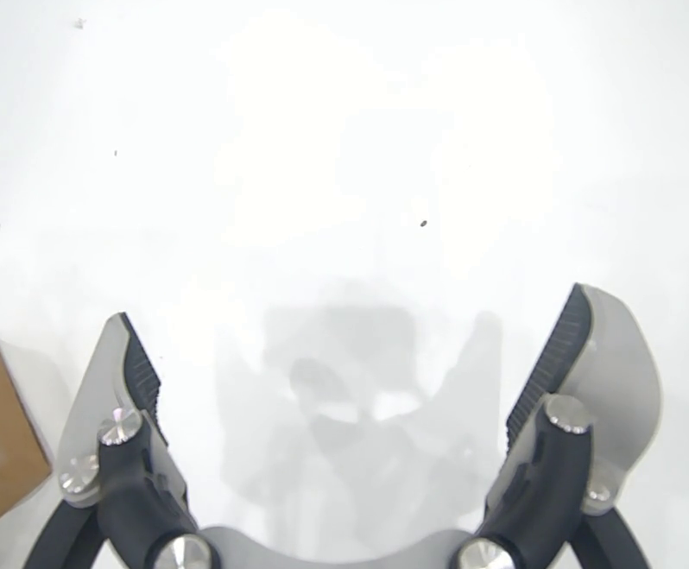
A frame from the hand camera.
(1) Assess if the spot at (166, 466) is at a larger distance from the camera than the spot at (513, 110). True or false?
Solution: False.
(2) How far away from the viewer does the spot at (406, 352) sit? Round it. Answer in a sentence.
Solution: It's about 7 inches away.
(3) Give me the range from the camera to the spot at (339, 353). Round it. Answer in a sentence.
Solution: It's roughly 7 inches from the lens.
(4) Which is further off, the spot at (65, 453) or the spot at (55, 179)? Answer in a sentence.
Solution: The spot at (55, 179), it's more distant.
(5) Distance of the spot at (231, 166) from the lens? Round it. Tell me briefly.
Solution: Maybe 8 inches.
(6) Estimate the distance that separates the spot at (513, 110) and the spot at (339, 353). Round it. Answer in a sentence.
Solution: It's about 6 inches.
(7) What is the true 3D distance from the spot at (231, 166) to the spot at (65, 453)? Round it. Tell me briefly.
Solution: Somewhere around 6 inches.
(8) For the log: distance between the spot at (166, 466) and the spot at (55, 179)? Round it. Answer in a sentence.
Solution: The distance is about 8 inches.
